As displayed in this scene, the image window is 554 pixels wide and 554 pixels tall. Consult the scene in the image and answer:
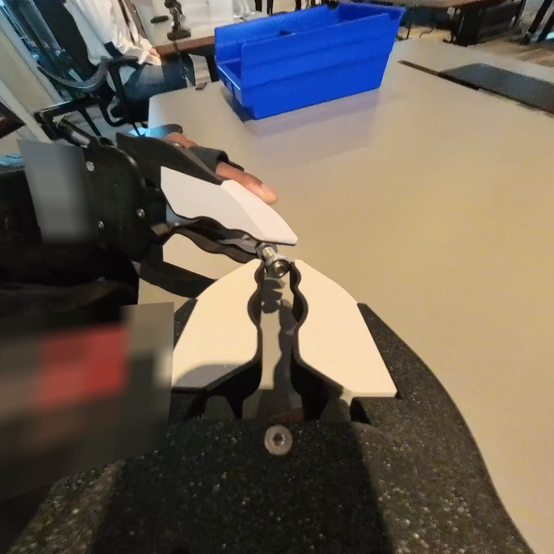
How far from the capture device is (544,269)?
0.638 feet

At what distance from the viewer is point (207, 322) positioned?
3.21 inches

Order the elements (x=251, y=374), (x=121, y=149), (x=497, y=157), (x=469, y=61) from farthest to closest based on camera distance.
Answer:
(x=469, y=61) > (x=497, y=157) > (x=121, y=149) > (x=251, y=374)

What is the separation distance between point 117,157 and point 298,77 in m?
0.39

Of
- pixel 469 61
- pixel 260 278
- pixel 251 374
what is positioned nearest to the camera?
pixel 251 374

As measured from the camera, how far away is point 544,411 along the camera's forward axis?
0.14m

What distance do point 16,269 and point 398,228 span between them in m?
0.34

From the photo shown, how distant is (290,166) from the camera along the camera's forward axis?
32.8cm

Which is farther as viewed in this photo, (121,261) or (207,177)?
(121,261)

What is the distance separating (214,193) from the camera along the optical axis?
0.14m

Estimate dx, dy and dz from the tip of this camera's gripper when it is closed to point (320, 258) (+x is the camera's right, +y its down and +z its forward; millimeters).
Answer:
(43, -8, 82)

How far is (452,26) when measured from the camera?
1948mm

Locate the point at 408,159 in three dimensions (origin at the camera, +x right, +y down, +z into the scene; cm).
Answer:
(17.5, -15.6, 31.0)

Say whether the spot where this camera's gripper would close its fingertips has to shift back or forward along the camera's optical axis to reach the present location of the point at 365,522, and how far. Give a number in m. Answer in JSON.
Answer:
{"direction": "back", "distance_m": 0.105}

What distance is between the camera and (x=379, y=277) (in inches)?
8.09

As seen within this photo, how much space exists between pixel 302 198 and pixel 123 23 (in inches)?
69.89

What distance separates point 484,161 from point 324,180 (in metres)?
0.20

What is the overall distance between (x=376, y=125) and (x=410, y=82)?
0.682 ft

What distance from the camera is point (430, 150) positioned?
0.32m

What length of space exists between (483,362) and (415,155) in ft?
0.90

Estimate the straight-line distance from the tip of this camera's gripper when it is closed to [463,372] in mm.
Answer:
146

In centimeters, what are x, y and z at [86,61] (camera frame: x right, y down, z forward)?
(-110.7, -124.9, 134.8)

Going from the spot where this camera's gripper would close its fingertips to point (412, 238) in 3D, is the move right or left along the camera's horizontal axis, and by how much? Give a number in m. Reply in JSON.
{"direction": "right", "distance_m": 0.134}

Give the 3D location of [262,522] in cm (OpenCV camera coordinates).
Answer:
(-0.2, 4.1, 3.8)

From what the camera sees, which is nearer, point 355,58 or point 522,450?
point 522,450

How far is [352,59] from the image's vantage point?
1.315ft

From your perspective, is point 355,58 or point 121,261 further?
point 355,58
